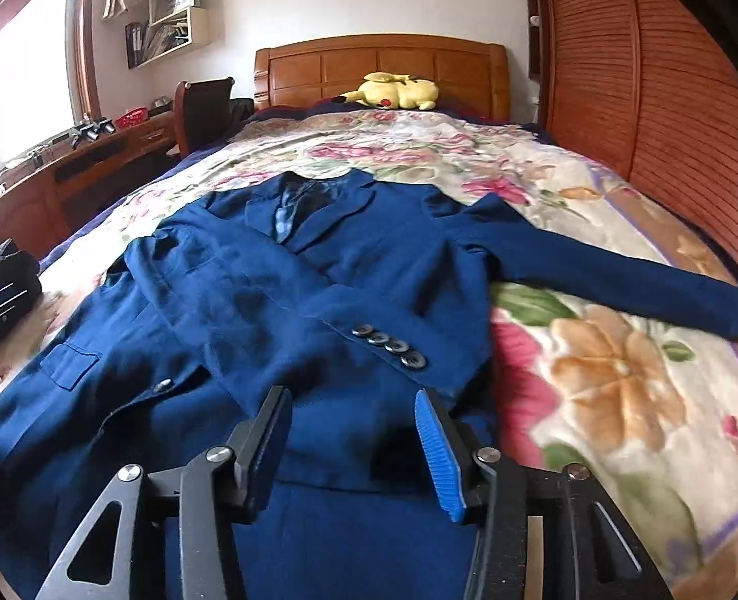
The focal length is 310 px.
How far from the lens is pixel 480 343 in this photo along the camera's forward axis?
0.785 feet

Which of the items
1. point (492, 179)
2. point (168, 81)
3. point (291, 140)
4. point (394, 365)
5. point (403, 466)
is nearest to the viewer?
point (403, 466)

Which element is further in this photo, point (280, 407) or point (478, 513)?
point (280, 407)

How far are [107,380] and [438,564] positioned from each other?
0.863 ft

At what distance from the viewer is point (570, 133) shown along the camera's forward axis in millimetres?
967

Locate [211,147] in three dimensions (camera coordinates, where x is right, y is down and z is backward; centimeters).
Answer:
(-66.4, -66.3, -110.5)

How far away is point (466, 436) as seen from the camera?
8.6 centimetres

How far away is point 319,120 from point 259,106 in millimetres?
567

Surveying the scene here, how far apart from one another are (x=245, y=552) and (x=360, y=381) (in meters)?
0.135

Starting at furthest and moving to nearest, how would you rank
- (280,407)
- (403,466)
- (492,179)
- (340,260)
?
1. (492,179)
2. (340,260)
3. (403,466)
4. (280,407)

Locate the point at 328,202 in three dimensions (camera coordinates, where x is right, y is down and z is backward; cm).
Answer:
(-6.2, -15.0, -46.3)

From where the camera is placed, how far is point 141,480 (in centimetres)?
5.5

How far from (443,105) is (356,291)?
155.2 centimetres

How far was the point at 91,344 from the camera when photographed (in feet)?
0.730

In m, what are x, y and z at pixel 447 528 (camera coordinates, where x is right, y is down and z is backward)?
(0.045, 0.125, -0.135)

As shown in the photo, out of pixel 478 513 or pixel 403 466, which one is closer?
pixel 478 513

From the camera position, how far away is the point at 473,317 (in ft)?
0.886

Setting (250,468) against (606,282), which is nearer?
(250,468)

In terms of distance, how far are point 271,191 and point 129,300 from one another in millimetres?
307

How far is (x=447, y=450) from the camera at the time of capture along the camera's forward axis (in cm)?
7.9

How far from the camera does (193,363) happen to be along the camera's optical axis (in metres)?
0.211

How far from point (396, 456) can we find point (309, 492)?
2.16 inches

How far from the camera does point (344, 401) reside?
0.626 ft
